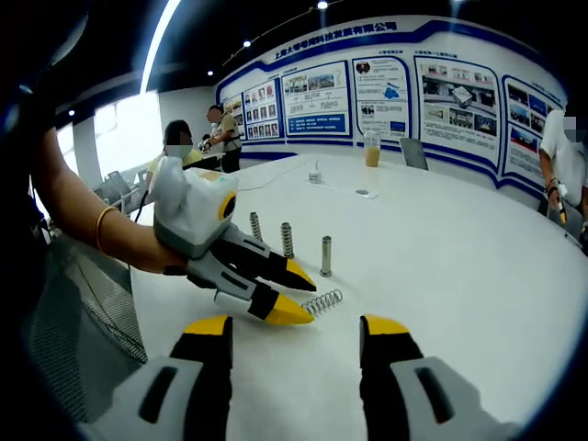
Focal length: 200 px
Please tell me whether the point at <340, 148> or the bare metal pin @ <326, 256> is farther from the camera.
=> point at <340, 148>
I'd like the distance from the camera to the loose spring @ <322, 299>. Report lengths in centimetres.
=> 21.6
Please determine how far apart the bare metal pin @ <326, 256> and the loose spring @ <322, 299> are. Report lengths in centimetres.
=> 5.6
